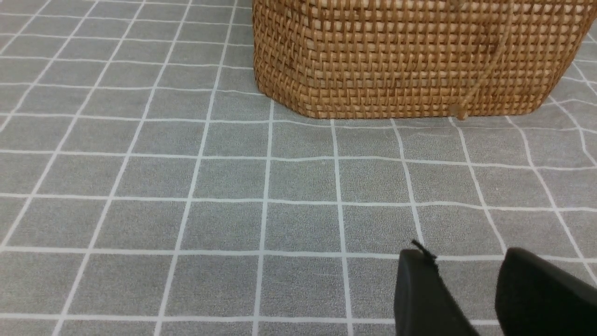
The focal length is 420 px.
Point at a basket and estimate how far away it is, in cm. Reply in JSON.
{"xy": [410, 56], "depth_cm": 28.3}
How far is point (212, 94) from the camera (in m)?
0.330
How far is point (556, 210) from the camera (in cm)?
26.3
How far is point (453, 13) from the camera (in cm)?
26.5
